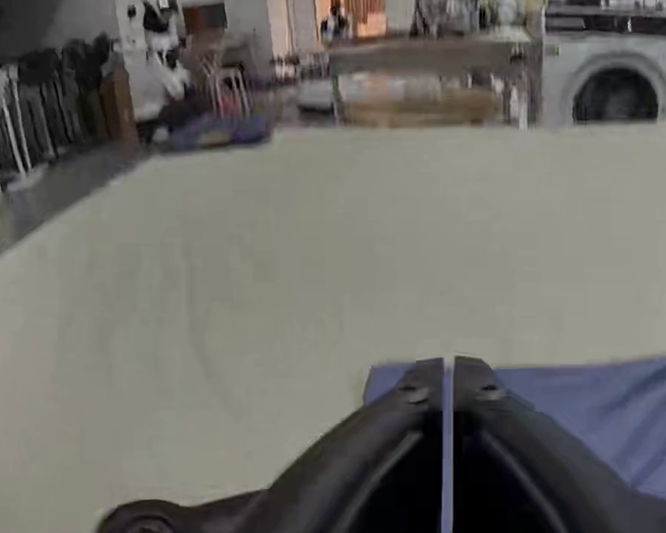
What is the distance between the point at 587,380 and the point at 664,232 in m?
0.295

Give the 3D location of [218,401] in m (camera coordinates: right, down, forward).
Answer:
(-0.107, 0.123, 0.377)

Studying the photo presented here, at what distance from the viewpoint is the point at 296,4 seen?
19.071ft

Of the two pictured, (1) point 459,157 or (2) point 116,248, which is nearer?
(2) point 116,248

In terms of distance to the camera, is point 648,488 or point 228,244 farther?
point 228,244

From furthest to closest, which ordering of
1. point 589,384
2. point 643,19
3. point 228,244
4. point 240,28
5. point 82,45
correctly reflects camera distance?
point 240,28 > point 82,45 > point 643,19 > point 228,244 > point 589,384

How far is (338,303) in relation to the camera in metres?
0.469

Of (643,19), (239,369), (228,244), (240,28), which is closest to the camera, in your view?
(239,369)

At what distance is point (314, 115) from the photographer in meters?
3.950

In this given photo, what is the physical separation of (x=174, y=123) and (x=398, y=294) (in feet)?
11.585

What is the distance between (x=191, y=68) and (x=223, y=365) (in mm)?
4639

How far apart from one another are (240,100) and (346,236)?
4.226 m

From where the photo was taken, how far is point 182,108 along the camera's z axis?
3430mm

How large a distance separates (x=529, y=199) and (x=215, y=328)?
1.576 ft

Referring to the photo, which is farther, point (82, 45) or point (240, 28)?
point (240, 28)

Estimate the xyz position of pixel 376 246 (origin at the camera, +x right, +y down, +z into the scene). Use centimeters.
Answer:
(5.6, -2.6, 55.3)

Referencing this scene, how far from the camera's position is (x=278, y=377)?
394 mm

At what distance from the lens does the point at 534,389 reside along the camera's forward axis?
1.071 ft

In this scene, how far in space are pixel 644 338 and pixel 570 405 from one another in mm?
115

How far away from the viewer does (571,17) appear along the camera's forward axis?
110.5 centimetres

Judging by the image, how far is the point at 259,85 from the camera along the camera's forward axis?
5385 millimetres

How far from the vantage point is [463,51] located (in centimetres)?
140.4

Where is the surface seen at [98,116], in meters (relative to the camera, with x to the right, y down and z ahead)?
(-2.641, -1.431, 4.090)
